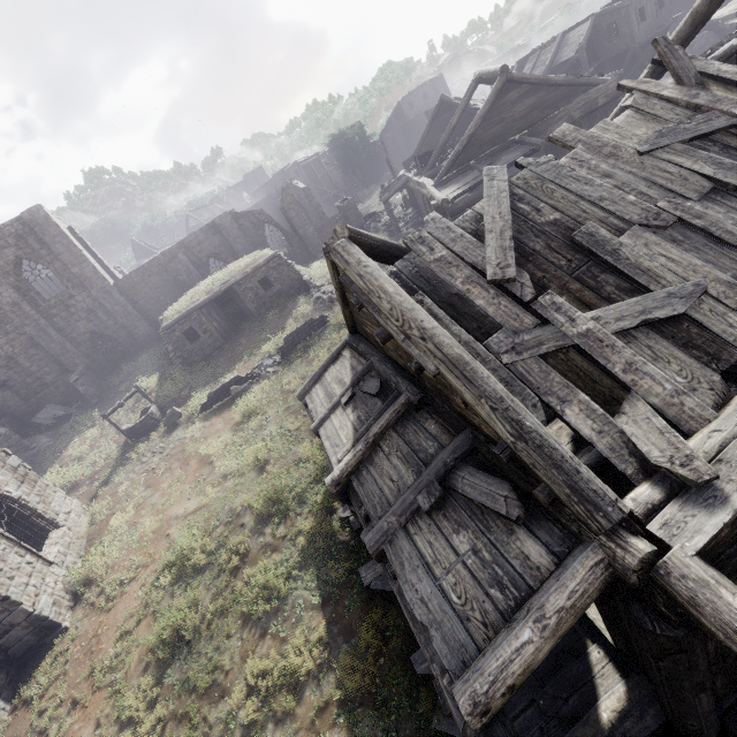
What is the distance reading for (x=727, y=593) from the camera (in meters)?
2.93

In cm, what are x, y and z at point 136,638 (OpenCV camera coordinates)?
(-619, 721, 984)

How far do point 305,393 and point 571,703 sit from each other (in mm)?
8581

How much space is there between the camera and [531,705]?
534 centimetres

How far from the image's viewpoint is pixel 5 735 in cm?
900

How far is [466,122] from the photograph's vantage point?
28547 millimetres

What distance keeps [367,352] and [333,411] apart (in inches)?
69.2

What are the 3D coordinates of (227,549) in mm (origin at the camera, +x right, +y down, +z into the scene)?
(-4262, 5479, 11133)

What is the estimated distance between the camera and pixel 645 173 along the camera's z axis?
5453mm

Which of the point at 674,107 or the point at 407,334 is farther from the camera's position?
the point at 674,107

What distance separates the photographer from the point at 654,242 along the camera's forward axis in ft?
16.1

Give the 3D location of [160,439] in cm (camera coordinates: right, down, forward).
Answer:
(-1028, 350, 1822)

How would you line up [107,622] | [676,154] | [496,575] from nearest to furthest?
[496,575] → [676,154] → [107,622]

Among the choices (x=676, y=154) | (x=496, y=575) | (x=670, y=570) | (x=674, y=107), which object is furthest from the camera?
(x=674, y=107)

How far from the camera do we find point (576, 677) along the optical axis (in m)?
5.25

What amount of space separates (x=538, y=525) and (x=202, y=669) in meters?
8.76

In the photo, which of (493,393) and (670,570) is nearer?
(670,570)

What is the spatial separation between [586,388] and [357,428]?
468cm

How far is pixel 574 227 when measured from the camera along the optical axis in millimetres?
5375

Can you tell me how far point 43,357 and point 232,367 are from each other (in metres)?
16.0

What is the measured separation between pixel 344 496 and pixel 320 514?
3595 mm

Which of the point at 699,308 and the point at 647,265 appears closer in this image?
the point at 699,308

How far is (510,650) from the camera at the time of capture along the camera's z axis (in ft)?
11.8
